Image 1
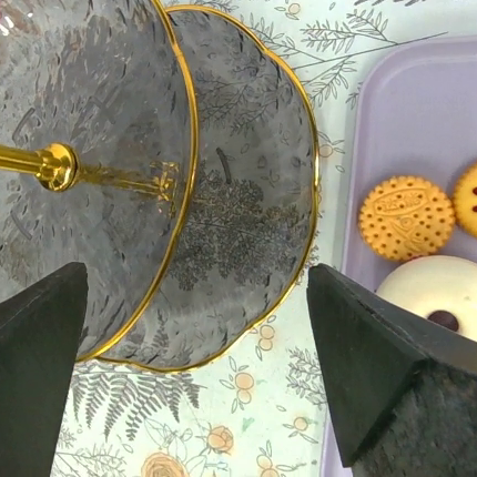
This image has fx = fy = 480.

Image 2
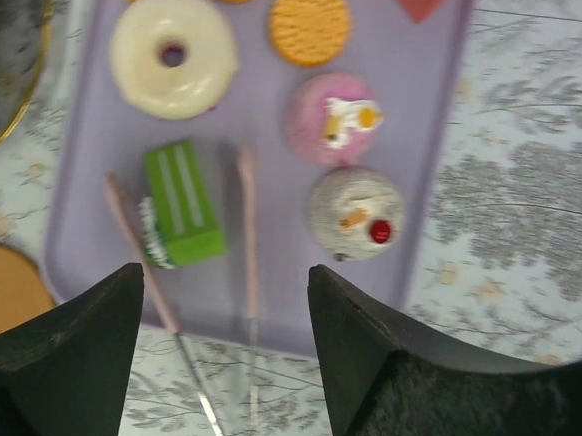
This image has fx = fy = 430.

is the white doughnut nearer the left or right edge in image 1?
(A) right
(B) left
A
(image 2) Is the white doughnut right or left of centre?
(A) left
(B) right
A
